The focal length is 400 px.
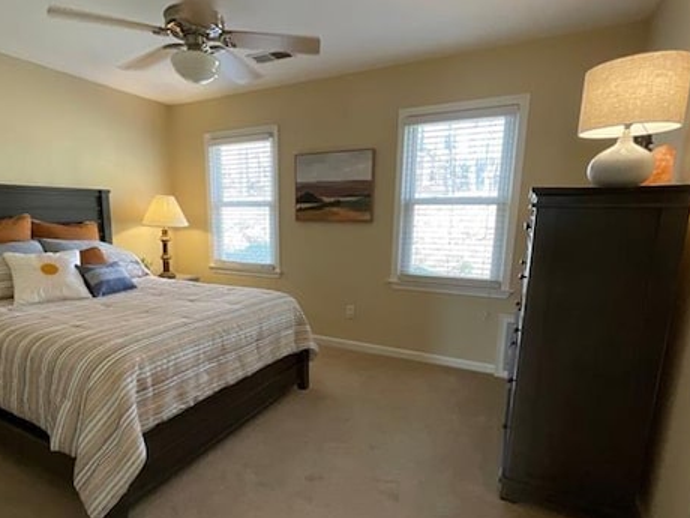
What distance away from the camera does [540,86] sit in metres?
3.08

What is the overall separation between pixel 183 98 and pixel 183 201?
1.08 metres

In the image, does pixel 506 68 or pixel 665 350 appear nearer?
pixel 665 350

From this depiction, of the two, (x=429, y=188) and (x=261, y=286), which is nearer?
(x=429, y=188)

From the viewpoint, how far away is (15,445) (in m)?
1.74

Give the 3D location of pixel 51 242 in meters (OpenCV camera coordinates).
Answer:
(-2.21, -0.12, 2.82)

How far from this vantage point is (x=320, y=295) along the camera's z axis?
12.9ft

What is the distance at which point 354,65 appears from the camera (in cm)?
344

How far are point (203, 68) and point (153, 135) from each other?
2507 mm

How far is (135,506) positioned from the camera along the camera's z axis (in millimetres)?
1651

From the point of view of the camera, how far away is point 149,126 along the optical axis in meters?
4.19

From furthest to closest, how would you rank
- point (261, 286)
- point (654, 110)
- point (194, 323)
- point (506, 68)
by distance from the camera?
point (261, 286) → point (506, 68) → point (194, 323) → point (654, 110)

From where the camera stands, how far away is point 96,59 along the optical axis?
10.2ft

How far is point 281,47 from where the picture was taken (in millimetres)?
2177

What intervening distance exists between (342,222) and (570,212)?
2.27 metres

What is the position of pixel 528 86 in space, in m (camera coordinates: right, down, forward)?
(1.28, -1.21, 3.11)

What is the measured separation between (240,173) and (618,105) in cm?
332

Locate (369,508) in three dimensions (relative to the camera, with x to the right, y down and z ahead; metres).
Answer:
(0.10, 1.13, 1.76)

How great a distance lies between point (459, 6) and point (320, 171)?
1.65 meters

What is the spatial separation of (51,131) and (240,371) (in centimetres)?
276

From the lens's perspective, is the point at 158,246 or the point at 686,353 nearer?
the point at 686,353

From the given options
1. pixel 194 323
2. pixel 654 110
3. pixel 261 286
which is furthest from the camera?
pixel 261 286

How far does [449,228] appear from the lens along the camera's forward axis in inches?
135
